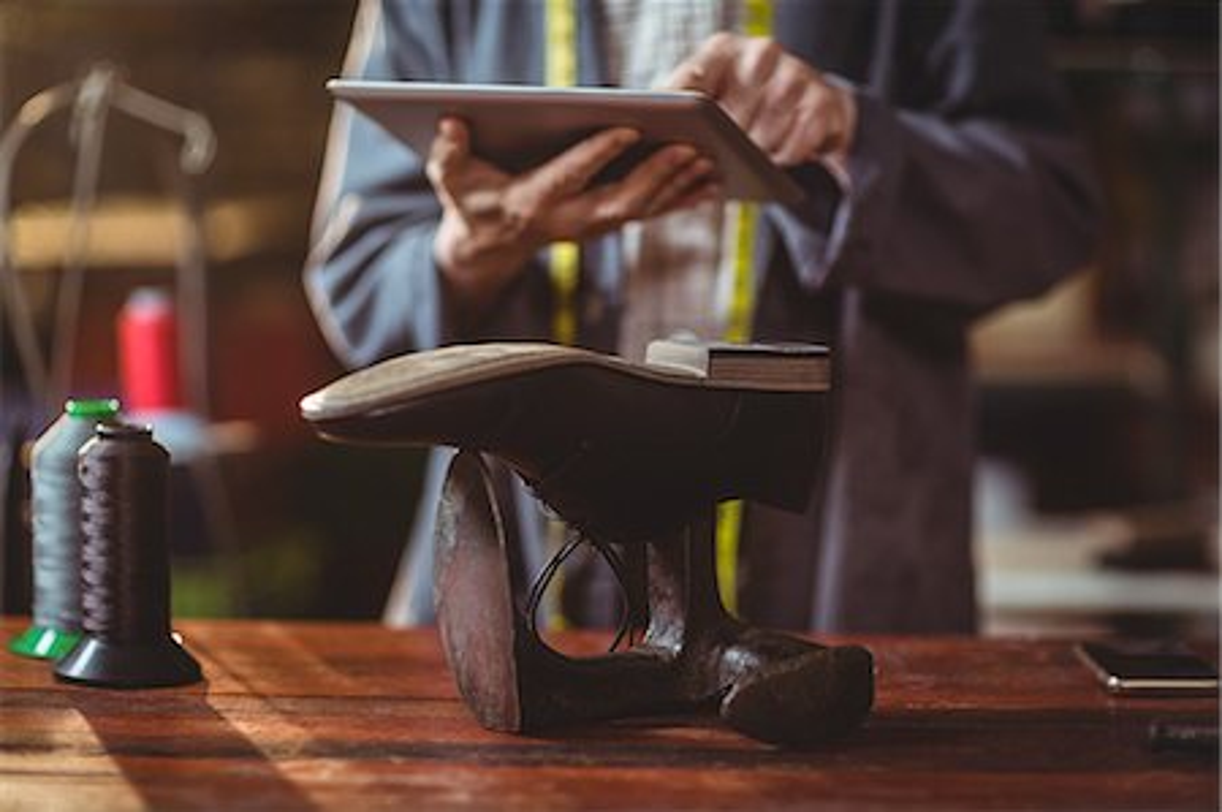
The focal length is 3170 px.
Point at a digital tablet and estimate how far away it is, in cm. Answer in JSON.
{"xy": [566, 123], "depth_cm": 154.1}
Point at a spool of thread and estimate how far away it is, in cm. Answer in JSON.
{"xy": [126, 566], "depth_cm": 143.5}
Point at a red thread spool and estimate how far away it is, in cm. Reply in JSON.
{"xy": [150, 351], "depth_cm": 262.2}
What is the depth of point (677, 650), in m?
1.403
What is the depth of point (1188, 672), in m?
1.478
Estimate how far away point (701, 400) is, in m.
1.365
